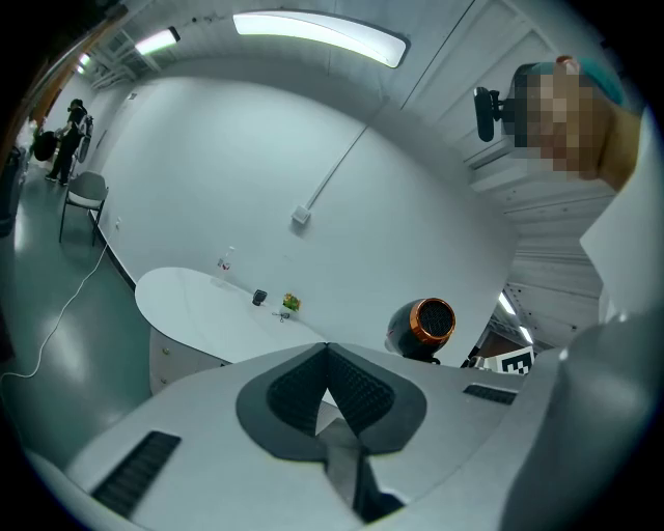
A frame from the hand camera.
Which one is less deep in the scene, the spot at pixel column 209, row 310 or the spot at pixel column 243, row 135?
the spot at pixel column 209, row 310
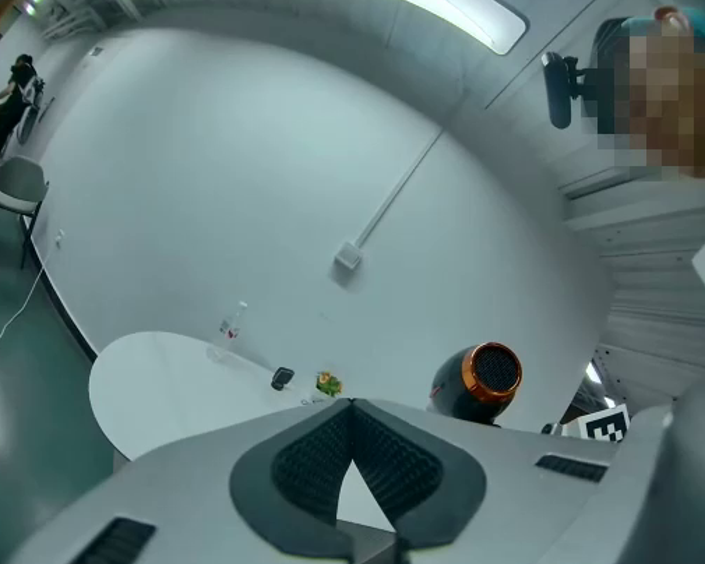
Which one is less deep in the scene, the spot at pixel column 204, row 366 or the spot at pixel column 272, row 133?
the spot at pixel column 204, row 366
